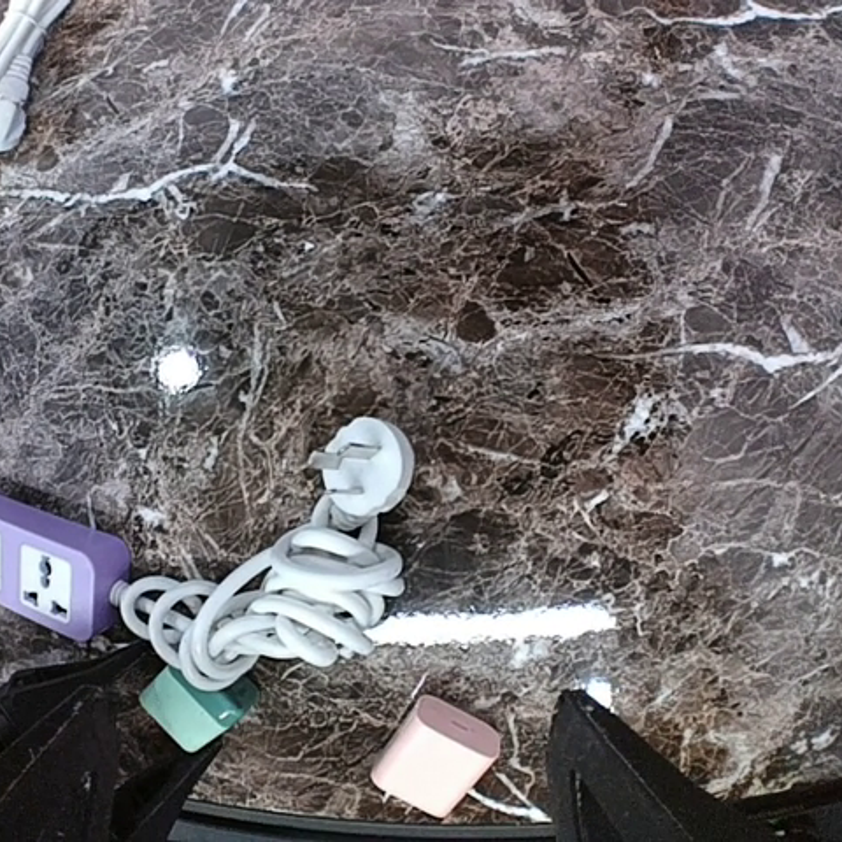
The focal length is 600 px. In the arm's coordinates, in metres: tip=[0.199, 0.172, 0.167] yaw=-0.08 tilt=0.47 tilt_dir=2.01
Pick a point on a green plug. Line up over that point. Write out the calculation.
Green plug: at (192, 714)
Where the gripper would land: (428, 530)
Error right in the picture ≈ -0.104 m
Error up in the picture ≈ -0.092 m
Picture right, in the arm's axes = (cos(yaw), sin(yaw)) = (cos(-0.08), sin(-0.08)) = (0.997, -0.080)
Picture up, in the arm's axes = (-sin(yaw), cos(yaw)) = (0.080, 0.997)
Move = error right × picture right + error up × picture up = -0.104 × (0.997, -0.080) + (-0.092) × (0.080, 0.997) = (-0.111, -0.083) m
New position = tip + move = (0.199, 0.172) + (-0.111, -0.083) = (0.088, 0.089) m
Length of the move = √((-0.111)² + (-0.083)²) = 0.139 m
Lined up already (within 0.02 m)? 0.139 ≥ 0.02, so no
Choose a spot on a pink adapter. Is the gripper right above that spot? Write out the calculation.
Pink adapter: at (441, 749)
Where the gripper would land: (428, 530)
Error right in the picture ≈ 0.011 m
Error up in the picture ≈ -0.090 m
Picture right, in the arm's axes = (cos(yaw), sin(yaw)) = (cos(-0.08), sin(-0.08)) = (0.997, -0.080)
Picture up, in the arm's axes = (-sin(yaw), cos(yaw)) = (0.080, 0.997)
Move = error right × picture right + error up × picture up = 0.011 × (0.997, -0.080) + (-0.090) × (0.080, 0.997) = (0.004, -0.091) m
New position = tip + move = (0.199, 0.172) + (0.004, -0.091) = (0.203, 0.081) m
Length of the move = √(0.004² + (-0.091)²) = 0.091 m
Lined up (within 0.02 m)? 0.091 ≥ 0.02, so no
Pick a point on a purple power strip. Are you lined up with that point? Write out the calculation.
Purple power strip: at (35, 562)
Where the gripper would land: (428, 530)
Error right in the picture ≈ -0.186 m
Error up in the picture ≈ -0.024 m
Picture right, in the arm's axes = (cos(yaw), sin(yaw)) = (cos(-0.08), sin(-0.08)) = (0.997, -0.080)
Picture up, in the arm's axes = (-sin(yaw), cos(yaw)) = (0.080, 0.997)
Move = error right × picture right + error up × picture up = -0.186 × (0.997, -0.080) + (-0.024) × (0.080, 0.997) = (-0.187, -0.009) m
New position = tip + move = (0.199, 0.172) + (-0.187, -0.009) = (0.012, 0.163) m
Length of the move = √((-0.187)² + (-0.009)²) = 0.187 m
Lined up (within 0.02 m)? 0.187 ≥ 0.02, so no
